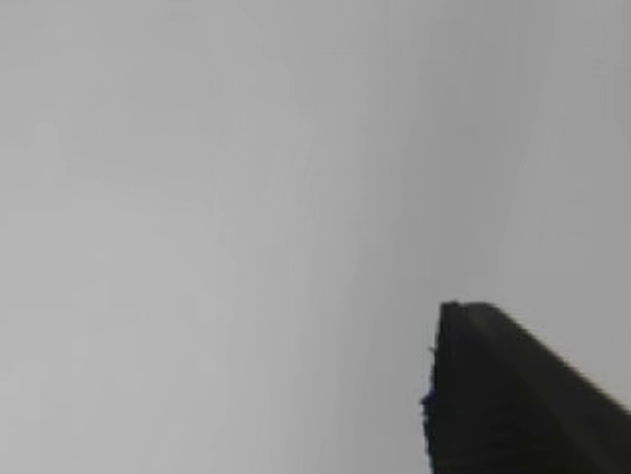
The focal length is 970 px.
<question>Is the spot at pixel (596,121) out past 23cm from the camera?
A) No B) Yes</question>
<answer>B) Yes</answer>
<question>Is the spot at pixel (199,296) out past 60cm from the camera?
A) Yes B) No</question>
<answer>B) No</answer>
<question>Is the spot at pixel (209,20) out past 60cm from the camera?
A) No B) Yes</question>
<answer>A) No</answer>
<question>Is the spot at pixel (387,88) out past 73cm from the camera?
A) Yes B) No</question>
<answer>B) No</answer>
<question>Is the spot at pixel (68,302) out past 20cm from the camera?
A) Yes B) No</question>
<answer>A) Yes</answer>
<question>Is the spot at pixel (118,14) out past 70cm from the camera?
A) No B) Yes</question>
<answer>A) No</answer>
